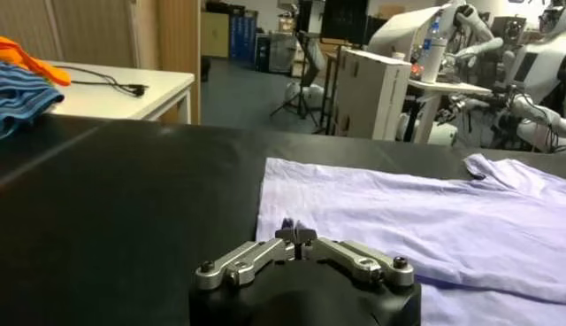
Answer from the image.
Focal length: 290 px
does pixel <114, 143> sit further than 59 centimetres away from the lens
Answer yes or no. no
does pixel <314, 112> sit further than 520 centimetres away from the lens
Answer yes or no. no
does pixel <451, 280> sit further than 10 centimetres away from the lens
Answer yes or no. yes
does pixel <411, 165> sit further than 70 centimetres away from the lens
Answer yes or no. no
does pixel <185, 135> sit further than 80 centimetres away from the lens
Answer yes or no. no
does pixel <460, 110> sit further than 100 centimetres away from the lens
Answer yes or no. yes
